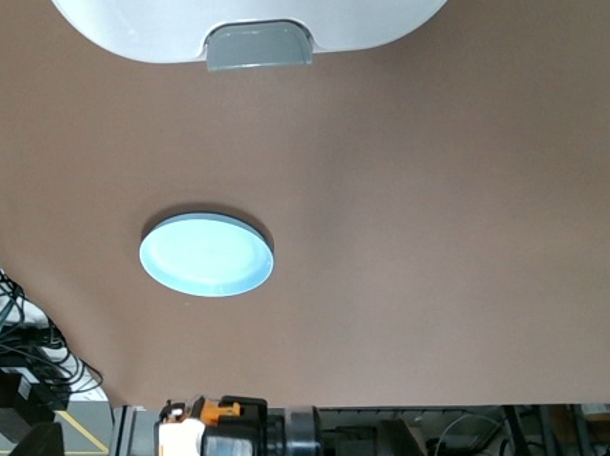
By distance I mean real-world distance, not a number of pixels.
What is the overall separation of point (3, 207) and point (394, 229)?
51.1cm

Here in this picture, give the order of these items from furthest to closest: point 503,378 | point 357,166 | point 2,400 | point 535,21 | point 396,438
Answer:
point 503,378, point 2,400, point 357,166, point 535,21, point 396,438

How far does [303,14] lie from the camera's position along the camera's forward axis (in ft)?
0.999

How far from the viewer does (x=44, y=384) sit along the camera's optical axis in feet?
3.470

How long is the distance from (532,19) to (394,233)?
314mm

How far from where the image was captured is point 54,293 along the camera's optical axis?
2.711 ft

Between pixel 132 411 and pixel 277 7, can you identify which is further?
pixel 132 411

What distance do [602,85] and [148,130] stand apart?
0.459 metres

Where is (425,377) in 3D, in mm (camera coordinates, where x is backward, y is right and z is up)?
(-1111, 246, -308)

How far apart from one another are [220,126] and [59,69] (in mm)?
169

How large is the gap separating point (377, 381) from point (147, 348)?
48.0 centimetres

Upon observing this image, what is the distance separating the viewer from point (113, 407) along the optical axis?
1.248 metres

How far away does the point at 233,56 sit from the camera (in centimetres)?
31.9

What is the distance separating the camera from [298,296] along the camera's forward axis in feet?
2.762

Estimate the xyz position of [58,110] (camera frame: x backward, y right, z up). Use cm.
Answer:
(-53.8, -26.0, 12.4)

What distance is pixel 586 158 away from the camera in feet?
2.028

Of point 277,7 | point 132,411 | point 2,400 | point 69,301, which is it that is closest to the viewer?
point 277,7

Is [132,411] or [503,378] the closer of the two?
[503,378]

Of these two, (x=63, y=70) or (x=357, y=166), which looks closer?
(x=63, y=70)

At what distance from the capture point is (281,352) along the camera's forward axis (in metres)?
1.007

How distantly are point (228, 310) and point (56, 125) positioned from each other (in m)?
0.429

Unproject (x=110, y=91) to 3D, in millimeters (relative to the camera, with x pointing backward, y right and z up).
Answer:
(-522, -197, 139)

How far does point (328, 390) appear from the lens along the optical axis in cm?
116.3
